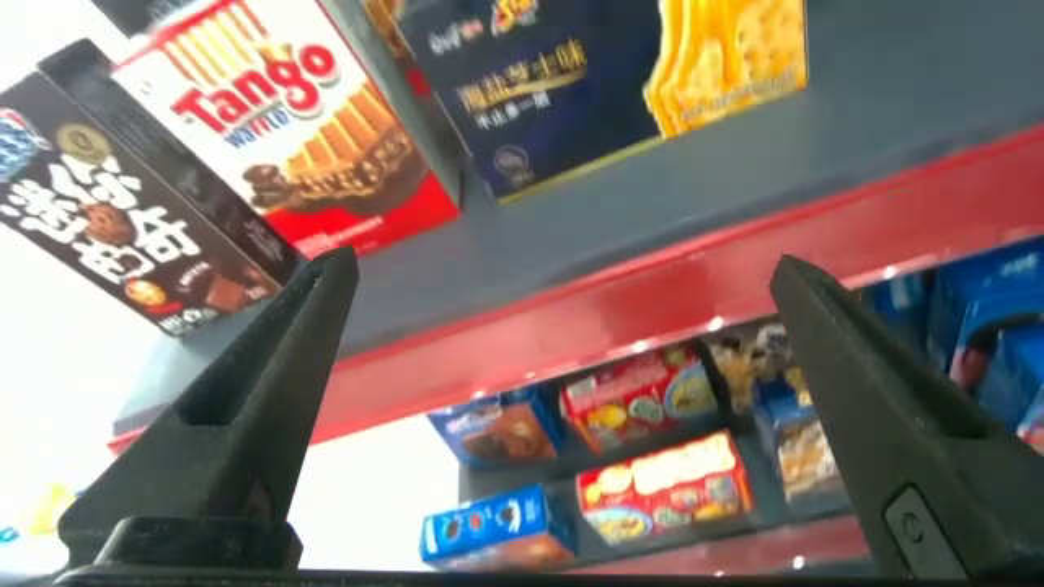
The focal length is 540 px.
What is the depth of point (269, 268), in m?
0.313
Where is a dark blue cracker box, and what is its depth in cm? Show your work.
Location: (506, 530)
Edge pixels: (421, 556), (565, 520)
Size in the image = sqrt((565 - 421)^2 + (556 - 520)^2) = 148 px
Real size: about 14.6 cm
Distance = focal length * real size / size in the image = 540 * 14.6 / 148 = 53.3 cm
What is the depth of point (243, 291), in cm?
31.8
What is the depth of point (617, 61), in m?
0.232
